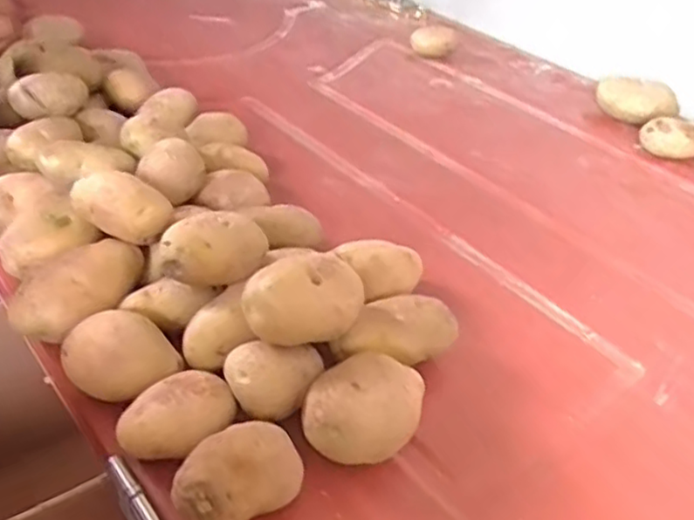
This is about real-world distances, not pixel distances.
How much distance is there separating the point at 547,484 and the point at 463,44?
704 mm

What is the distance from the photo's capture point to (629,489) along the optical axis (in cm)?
43.1

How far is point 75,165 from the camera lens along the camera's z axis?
539 millimetres

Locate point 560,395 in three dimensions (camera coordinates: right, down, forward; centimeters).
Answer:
(14.9, 9.5, 48.1)

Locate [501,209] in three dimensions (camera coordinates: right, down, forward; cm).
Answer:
(14.3, -4.6, 63.3)

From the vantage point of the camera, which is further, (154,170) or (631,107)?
(631,107)

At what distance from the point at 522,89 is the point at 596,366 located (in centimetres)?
45.8

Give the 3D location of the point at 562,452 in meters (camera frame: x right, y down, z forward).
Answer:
(0.140, 0.125, 0.446)

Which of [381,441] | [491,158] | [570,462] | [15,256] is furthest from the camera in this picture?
[491,158]

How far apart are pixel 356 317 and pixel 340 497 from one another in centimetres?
11.2

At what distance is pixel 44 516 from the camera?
55.2 cm

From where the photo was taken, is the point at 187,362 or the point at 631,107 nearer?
the point at 187,362

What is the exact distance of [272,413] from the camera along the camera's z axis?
16.40 inches

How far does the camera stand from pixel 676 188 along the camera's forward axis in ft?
2.310

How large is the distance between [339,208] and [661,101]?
1.320 ft

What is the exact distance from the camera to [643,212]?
65.9cm

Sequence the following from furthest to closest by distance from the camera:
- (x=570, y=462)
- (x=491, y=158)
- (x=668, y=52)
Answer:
(x=668, y=52) > (x=491, y=158) > (x=570, y=462)

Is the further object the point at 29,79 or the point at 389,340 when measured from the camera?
the point at 29,79

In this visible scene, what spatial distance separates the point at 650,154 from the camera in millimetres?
757

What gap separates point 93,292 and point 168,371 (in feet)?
0.303

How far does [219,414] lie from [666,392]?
0.316 meters

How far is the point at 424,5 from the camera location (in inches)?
41.56

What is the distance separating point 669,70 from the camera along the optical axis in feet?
3.191
